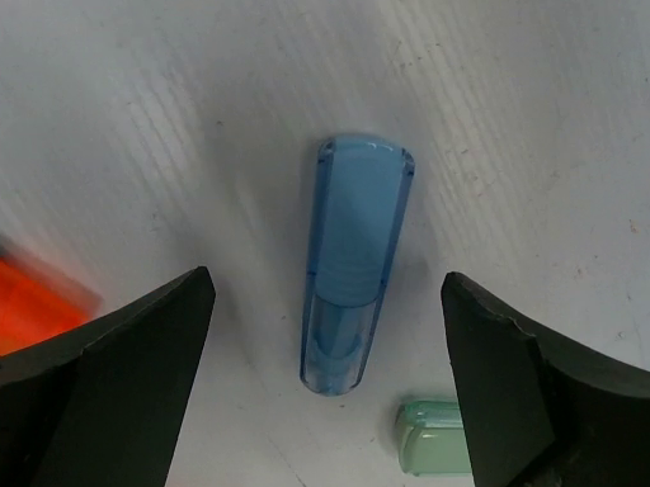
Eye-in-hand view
Query: distance from camera to the highlighter at <4, 302>?
Result: 14.7 centimetres.
Query: distance from camera to the spot at <301, 237>?
Result: 15.5 centimetres.
Query: distance from camera to the blue translucent cap at <352, 232>?
Result: 14.2 centimetres.
Query: distance from camera to the spot at <593, 464>?
Result: 6.1 centimetres.
Query: distance from camera to the spot at <189, 247>?
Result: 15.7 centimetres.
Query: distance from camera to the spot at <269, 364>?
Result: 17.3 centimetres.
